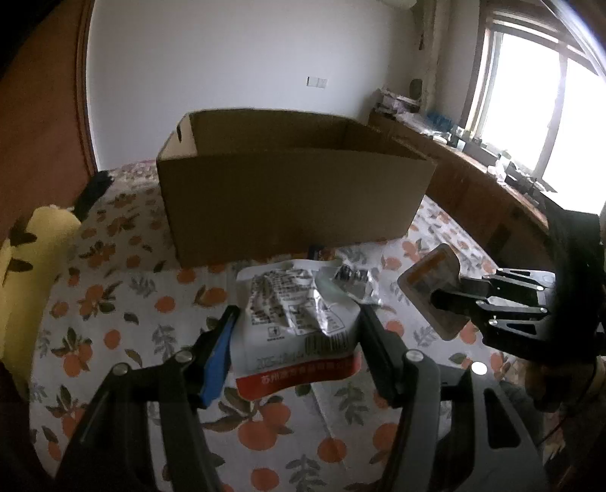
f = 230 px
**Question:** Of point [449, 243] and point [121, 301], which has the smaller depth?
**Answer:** point [121, 301]

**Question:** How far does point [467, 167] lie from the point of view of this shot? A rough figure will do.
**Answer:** 1.12 m

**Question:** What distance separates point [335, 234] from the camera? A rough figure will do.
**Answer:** 0.27 m

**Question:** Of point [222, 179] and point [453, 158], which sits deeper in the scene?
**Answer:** point [453, 158]

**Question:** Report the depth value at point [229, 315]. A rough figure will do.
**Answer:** 0.10 m

